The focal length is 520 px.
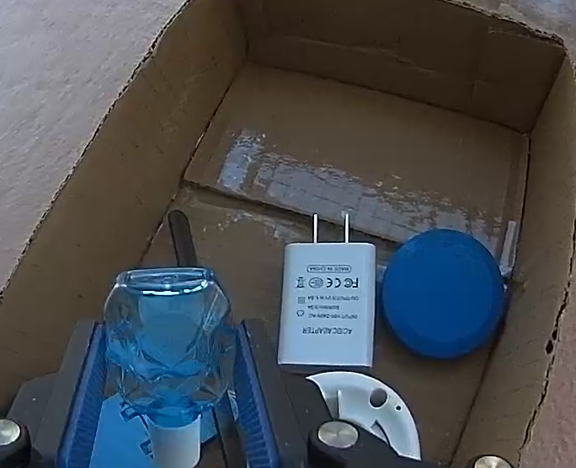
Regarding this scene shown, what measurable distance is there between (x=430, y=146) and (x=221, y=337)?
16.2 cm

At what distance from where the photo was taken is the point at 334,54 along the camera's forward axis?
24.8 cm

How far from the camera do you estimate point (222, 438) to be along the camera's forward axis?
0.187 metres

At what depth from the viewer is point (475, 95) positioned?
0.764 ft

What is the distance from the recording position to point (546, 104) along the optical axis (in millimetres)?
211

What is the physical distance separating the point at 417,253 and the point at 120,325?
0.128 m

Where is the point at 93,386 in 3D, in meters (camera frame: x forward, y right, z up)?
(0.095, -0.037, -0.031)

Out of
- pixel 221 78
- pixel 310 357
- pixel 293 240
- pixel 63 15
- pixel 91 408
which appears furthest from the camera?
pixel 63 15

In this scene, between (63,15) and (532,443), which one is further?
(63,15)

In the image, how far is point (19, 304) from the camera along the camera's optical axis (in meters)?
0.168

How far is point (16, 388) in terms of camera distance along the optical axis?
0.572 ft

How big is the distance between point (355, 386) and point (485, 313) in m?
0.068

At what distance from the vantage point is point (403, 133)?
0.243 metres

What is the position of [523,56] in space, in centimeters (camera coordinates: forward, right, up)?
(19.9, 10.4, 7.2)

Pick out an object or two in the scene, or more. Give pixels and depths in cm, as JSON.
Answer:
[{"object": "blue bulb", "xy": [165, 339], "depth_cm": 10.8}]

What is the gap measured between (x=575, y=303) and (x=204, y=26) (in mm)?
212

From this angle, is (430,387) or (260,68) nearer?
(430,387)

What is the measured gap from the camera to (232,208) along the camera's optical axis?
0.773 feet
